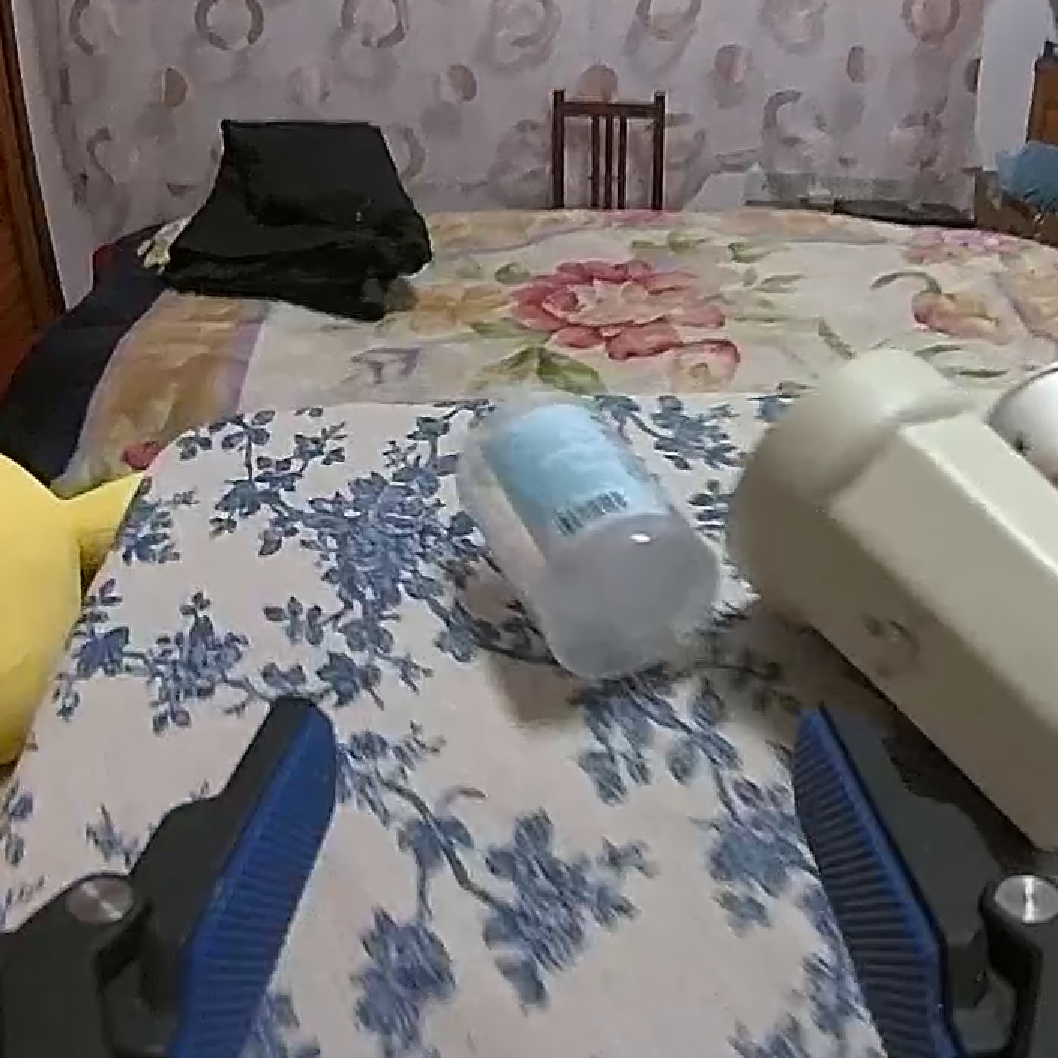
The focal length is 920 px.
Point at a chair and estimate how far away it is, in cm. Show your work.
Pixel: (610, 150)
Edges: (546, 149), (665, 153)
Size in the image = √((665 - 546)² + (153 - 149)²) = 119 px
Physical size ≈ 27.0 cm
Distance from the camera = focal length · physical size / size in the image = 920 · 27.0 / 119 = 208.7 cm
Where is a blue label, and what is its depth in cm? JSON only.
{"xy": [587, 518], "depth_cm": 25.3}
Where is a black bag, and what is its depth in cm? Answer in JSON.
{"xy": [309, 218], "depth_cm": 110.5}
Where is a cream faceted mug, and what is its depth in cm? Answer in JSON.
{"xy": [970, 593], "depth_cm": 20.9}
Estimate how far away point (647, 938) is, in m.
0.201
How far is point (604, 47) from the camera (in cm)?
186.7
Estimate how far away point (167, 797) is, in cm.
22.8
